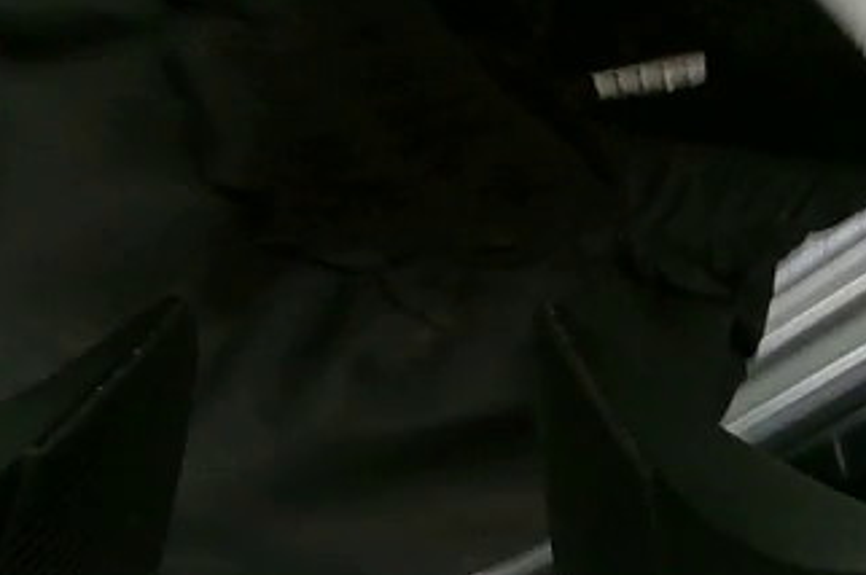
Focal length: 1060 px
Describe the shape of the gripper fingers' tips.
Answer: The fingers taper to narrow, pointed tips.
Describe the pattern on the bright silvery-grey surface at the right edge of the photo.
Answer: It has light and dark parallel stripes that run diagonally, like ridges.
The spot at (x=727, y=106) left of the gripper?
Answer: Nope
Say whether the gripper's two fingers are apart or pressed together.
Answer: The two gripper fingers are apart, with a gap between them.
